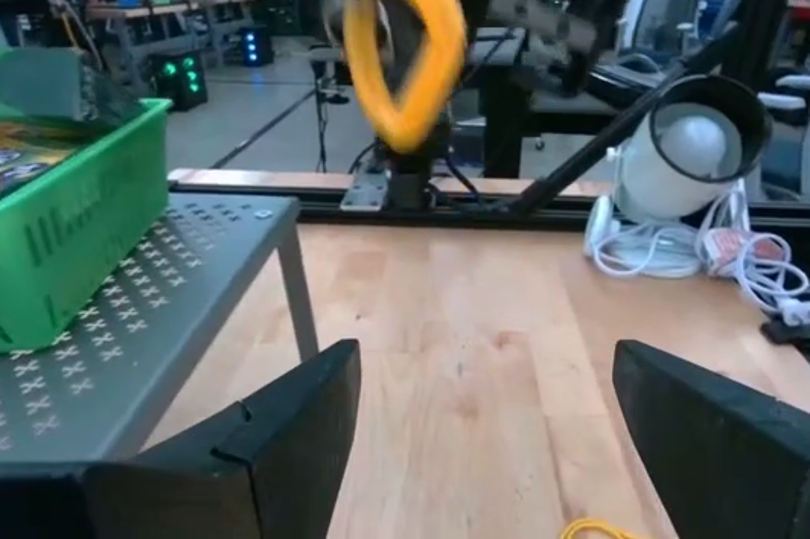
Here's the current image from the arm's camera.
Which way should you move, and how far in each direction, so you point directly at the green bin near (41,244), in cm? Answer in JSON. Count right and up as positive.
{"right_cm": -14.0, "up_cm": 0.9}
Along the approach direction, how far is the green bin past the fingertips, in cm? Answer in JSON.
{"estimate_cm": 5.4}
